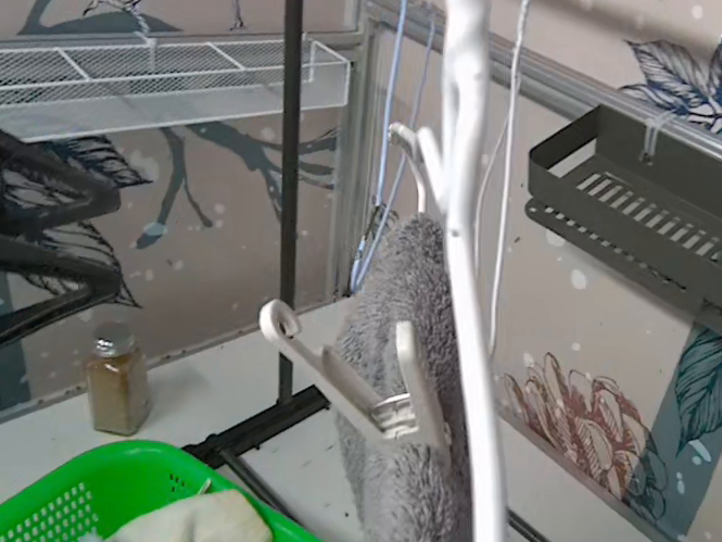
Nearer to camera: the spot at column 50, row 315, or the spot at column 559, row 461?
Options: the spot at column 559, row 461 | the spot at column 50, row 315
the spot at column 50, row 315
Nearer to camera: the spot at column 699, row 339, or the spot at column 325, row 274?
Options: the spot at column 699, row 339 | the spot at column 325, row 274
the spot at column 699, row 339
Nearer to camera: the spot at column 324, row 223, or the spot at column 670, row 125?
Options: the spot at column 324, row 223 | the spot at column 670, row 125
the spot at column 670, row 125
